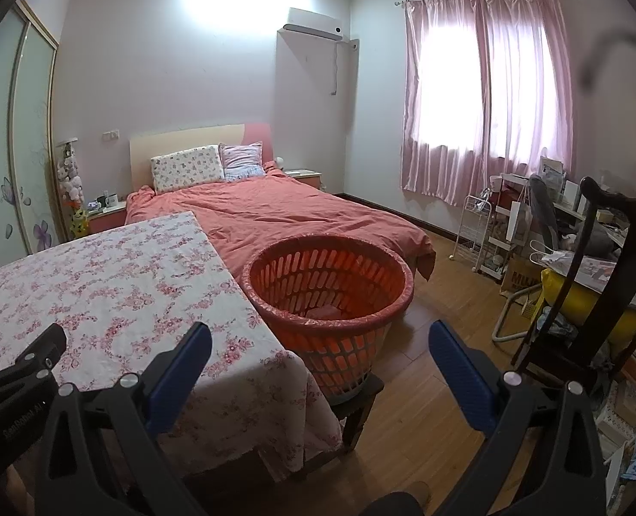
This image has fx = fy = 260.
- I need to know: is the orange slotted basket at pixel (329, 282) nearer the camera than the spot at (487, 90) is? Answer yes or no.
- yes
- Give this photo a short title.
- Bedroom with a red laundry basket
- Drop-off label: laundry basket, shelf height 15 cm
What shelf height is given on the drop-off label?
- 15 cm
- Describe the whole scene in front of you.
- You are in a bedroom with a wooden floor, where a bed with reddish bedding and two patterned pillows stands against a pale wall with an air conditioner above. A red slotted basket sits in front of the bed, beside a surface draped in a floral cloth. On the right, pink curtains cover a bright window, with a cluttered desk area, a white rack and a dark wooden chair nearby.
- How far away does the spot at (514, 277) sit from the point where this was shot? Round it.
- 1.5 m
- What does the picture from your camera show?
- It shows a bedroom with a red slotted plastic basket in front of a bed with reddish bedding, and dark gripper jaws with blue pads in the foreground.
- Tell me: the orange cover at pixel (280, 217) or the spot at (318, 127), which is nearer the camera?
- the orange cover at pixel (280, 217)
